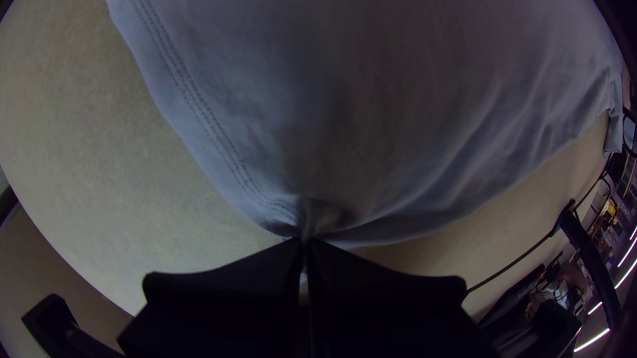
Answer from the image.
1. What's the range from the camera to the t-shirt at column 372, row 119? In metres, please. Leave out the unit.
0.079
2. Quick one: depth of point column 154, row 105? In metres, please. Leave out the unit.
0.075
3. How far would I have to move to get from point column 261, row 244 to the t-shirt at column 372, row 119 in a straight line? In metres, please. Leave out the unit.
0.084
